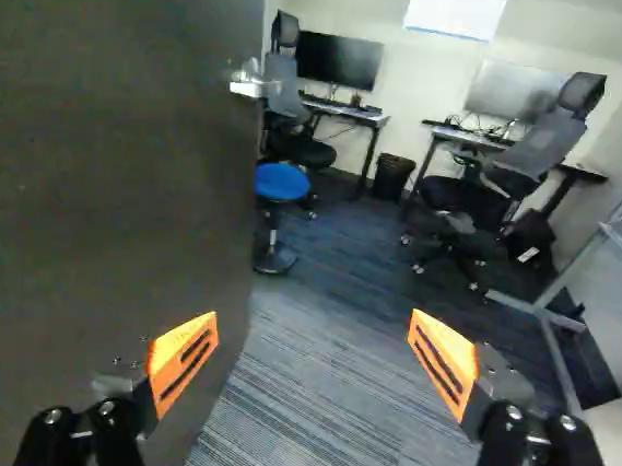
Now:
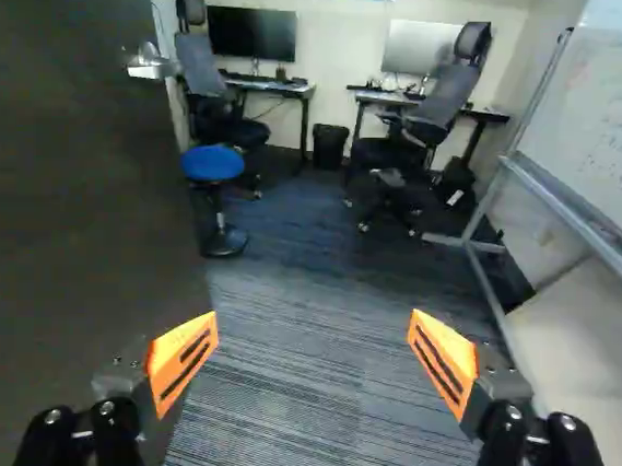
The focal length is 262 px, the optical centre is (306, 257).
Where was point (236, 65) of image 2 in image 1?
[315, 87]
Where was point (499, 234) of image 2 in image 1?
[578, 308]
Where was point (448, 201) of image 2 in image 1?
[519, 258]
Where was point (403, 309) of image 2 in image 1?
hidden
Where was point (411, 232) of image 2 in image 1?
[473, 285]
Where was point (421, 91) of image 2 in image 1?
[505, 135]
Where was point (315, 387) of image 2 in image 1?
[343, 450]
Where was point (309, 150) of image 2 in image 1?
[371, 178]
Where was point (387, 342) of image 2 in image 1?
[432, 414]
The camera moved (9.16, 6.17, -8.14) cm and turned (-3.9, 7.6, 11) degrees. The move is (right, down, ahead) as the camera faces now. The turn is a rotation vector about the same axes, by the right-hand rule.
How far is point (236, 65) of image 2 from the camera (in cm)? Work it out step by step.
Match in image 1: (315, 87)
Lens distortion: small
With the camera's turn undone = (315, 87) rotated by (3.9, -7.6, -11) degrees = (243, 63)
Parallax in x = 243 - 236 = 7 px, too small to triangulate
Depth ≈ 268.6 cm
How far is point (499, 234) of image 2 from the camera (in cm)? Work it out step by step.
Match in image 1: (578, 308)
Lens distortion: too large to triangulate
Depth ≈ 188.0 cm
